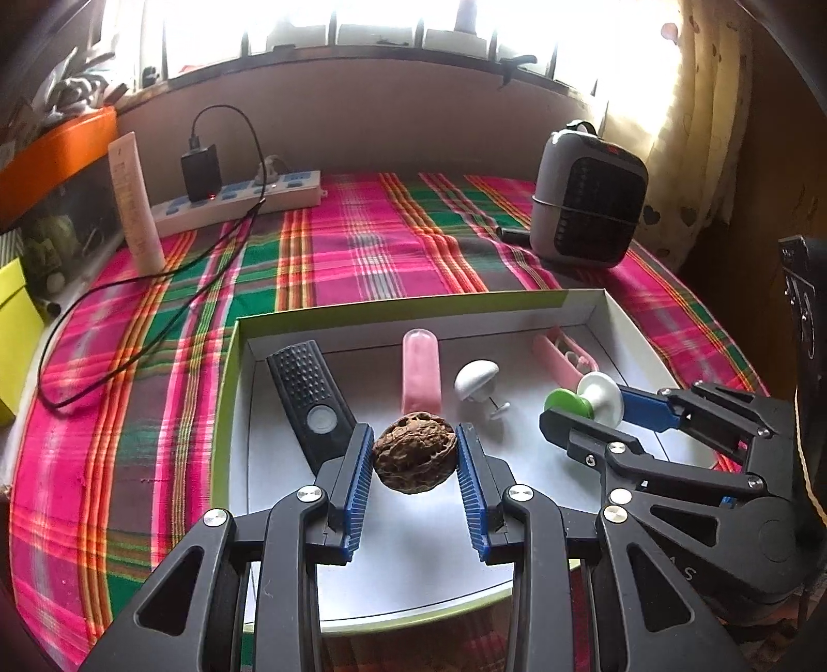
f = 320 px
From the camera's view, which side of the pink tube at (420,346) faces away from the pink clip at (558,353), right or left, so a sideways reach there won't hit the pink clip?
left

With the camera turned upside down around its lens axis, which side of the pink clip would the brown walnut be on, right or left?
right

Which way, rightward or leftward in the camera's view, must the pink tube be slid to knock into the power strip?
leftward

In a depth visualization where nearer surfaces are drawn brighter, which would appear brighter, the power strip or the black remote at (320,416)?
the black remote

